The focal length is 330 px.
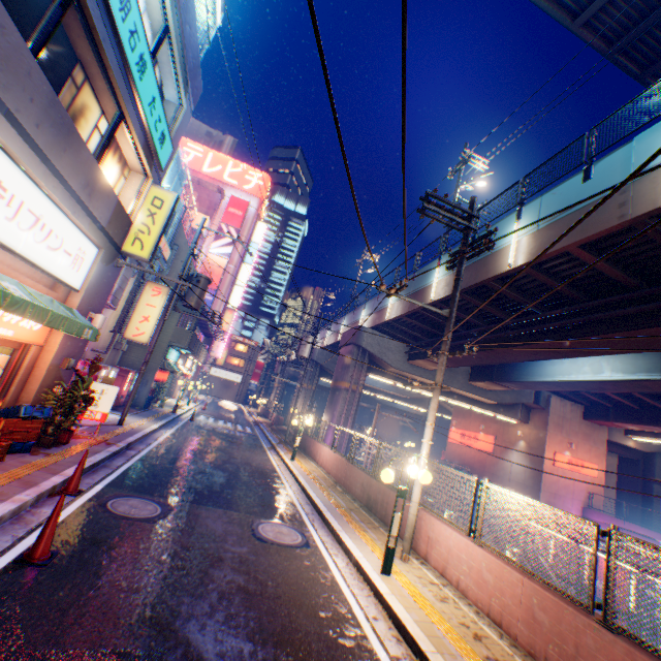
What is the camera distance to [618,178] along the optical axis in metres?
8.98

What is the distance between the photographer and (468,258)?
9.48m

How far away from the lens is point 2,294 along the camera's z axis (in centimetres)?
516

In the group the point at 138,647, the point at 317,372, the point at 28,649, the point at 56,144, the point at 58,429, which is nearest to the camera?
the point at 28,649

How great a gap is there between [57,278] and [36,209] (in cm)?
192

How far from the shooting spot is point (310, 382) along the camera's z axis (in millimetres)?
36781

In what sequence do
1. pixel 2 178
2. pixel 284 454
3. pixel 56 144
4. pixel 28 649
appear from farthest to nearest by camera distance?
pixel 284 454, pixel 56 144, pixel 2 178, pixel 28 649

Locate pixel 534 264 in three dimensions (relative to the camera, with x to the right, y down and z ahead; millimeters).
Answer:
(7223, -2322, 11703)

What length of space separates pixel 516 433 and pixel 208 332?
3091 centimetres

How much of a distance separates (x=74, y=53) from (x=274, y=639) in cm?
1104

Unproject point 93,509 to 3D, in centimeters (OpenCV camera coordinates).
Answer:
(-459, 347, 639)

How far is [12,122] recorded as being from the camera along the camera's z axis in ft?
17.0

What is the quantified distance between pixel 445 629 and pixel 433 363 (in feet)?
60.4

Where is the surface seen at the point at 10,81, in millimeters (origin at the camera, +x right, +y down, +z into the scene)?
(-4775, -3726, 4938)

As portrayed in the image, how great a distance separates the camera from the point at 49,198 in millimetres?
6684

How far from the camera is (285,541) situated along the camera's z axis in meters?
7.39

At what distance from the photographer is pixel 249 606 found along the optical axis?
4824 millimetres

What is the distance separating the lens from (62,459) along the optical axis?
26.2 ft

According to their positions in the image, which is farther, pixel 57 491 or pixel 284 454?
pixel 284 454

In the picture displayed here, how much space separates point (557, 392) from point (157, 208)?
32.3 meters

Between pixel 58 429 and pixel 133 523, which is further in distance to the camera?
pixel 58 429

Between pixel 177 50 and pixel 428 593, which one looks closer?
pixel 428 593

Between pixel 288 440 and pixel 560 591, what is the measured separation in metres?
21.3
